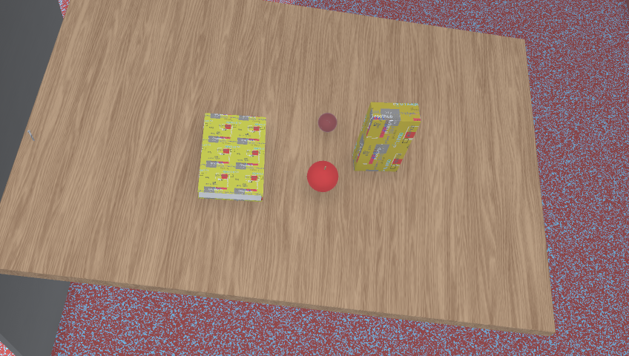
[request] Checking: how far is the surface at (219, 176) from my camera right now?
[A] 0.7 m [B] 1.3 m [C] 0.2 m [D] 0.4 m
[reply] [B]
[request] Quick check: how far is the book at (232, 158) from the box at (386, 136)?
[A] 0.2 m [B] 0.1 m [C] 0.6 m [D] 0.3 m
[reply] [D]
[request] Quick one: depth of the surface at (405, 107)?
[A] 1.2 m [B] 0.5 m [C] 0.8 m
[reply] [A]
